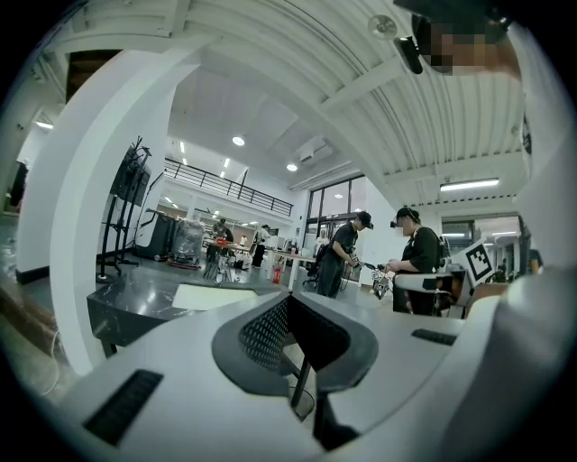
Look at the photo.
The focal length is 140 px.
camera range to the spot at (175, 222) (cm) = 214
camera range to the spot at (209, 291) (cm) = 121
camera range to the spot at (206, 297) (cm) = 110
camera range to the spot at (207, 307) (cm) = 96
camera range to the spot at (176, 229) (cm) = 213
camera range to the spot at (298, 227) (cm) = 472
